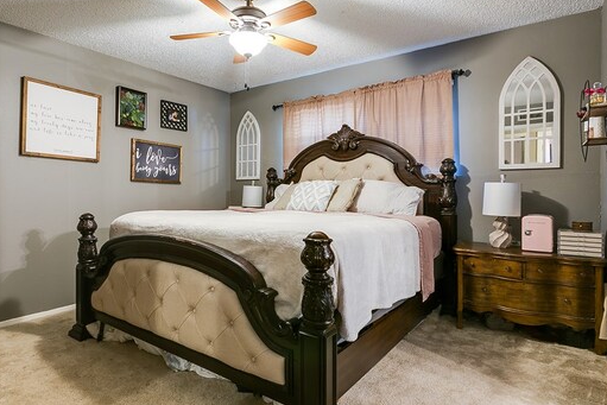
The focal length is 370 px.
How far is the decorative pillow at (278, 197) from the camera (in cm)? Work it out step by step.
Edge pixels: (291, 183), (268, 210)
Actual size ≈ 42.1 cm
Size in pixels = sqrt((291 - 268)^2 + (210 - 183)^2) = 35 px
Depth = focal length * actual size / size in pixels = 370 * 42.1 / 35 = 445.1 cm
